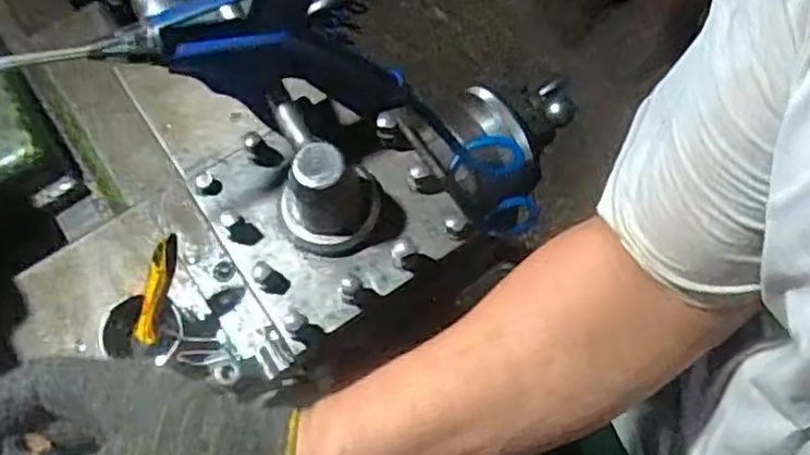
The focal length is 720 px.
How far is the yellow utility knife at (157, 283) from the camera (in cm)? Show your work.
Opposite edges: (170, 233), (143, 346)
Physical size parallel to the image plane: about 8.3 cm
Size in pixels = sqrt((170 - 143)^2 + (346 - 233)^2) = 116 px
Depth = focal length * physical size / size in pixels = 720 * 8.3 / 116 = 51.5 cm
